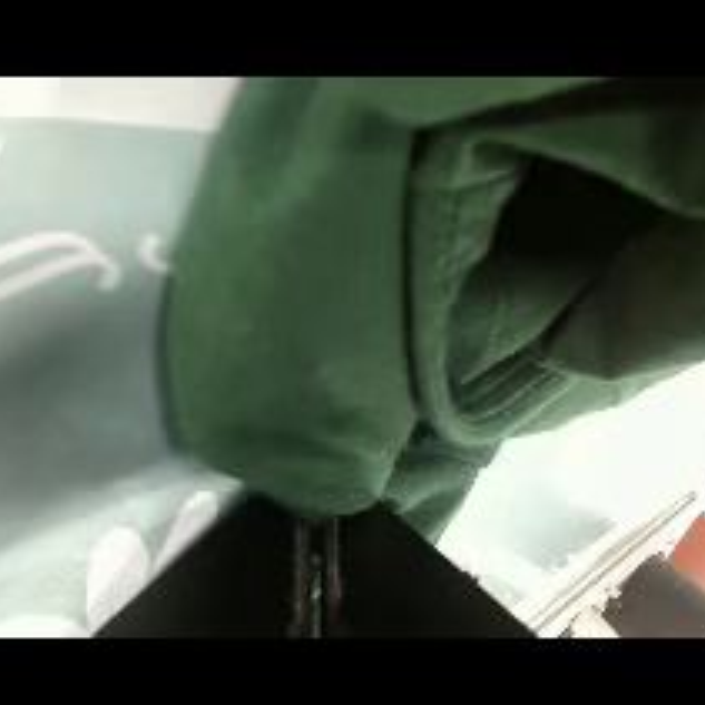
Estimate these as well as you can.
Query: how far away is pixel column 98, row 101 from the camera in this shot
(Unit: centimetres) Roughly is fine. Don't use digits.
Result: Ten centimetres
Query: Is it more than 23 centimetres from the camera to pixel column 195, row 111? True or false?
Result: False
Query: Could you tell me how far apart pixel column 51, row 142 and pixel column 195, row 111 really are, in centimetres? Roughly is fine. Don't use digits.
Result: Two centimetres
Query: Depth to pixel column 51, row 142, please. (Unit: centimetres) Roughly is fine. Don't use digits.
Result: Nine centimetres
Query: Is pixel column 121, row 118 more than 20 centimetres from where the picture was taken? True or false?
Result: False
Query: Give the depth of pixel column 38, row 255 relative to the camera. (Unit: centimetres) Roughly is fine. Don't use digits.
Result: Ten centimetres
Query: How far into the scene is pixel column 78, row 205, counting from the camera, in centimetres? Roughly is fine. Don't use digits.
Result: Ten centimetres
